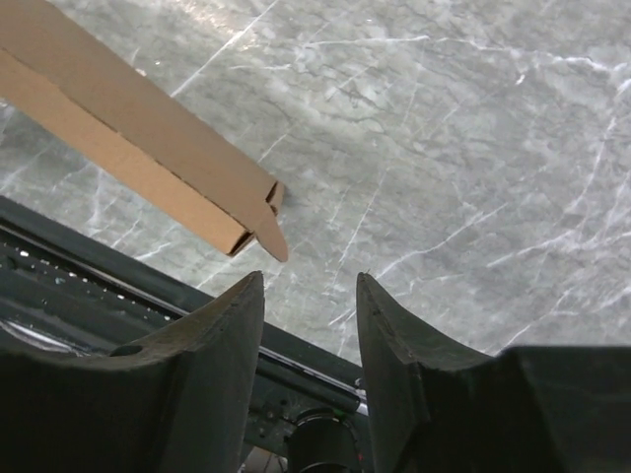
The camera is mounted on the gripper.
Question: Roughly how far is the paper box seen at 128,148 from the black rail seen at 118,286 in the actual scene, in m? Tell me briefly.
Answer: About 0.211 meters, straight-line.

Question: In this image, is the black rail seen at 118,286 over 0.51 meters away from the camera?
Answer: No.

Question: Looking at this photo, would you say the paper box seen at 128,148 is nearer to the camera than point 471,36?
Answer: Yes.

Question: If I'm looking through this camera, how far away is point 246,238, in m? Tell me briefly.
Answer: I'd say 0.174 meters.

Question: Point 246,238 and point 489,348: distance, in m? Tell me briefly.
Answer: Roughly 0.291 meters.

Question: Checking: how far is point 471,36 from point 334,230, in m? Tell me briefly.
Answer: Around 0.182 meters, point to point.

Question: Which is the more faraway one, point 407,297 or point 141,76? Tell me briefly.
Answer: Point 407,297, I'd say.

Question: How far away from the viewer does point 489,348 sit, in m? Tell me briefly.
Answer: It's roughly 0.365 meters from the lens.

